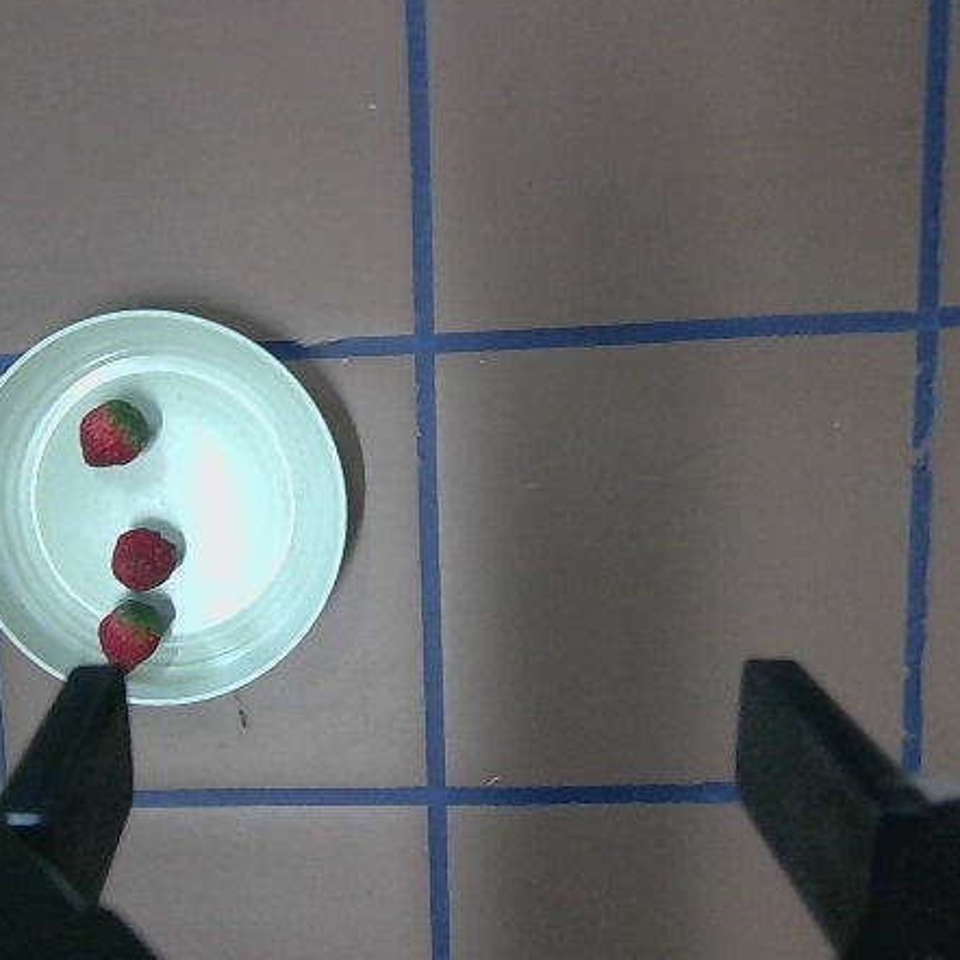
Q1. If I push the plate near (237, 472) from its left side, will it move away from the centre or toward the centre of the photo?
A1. toward the centre

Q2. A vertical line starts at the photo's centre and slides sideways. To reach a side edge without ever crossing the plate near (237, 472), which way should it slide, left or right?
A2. right

